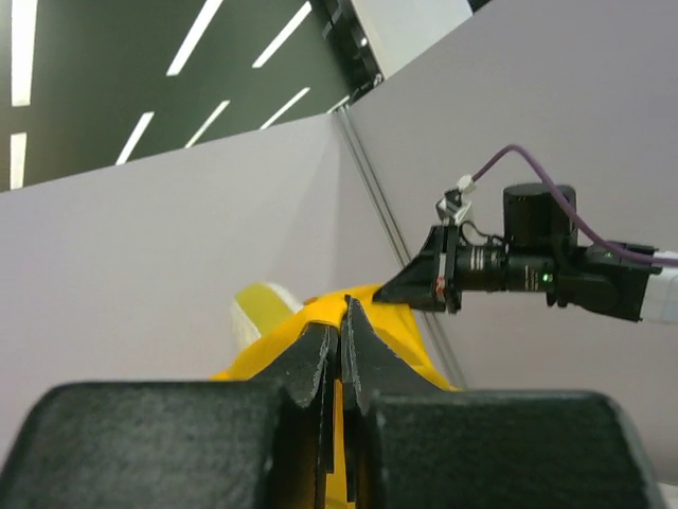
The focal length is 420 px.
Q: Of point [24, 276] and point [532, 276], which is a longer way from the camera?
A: The farther one is point [24, 276].
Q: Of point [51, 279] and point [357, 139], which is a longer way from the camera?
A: The farther one is point [357, 139].
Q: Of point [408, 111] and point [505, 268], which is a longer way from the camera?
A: The farther one is point [408, 111].
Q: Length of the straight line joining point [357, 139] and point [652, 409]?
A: The distance is about 32.7 inches.
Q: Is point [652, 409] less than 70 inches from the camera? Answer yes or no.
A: Yes
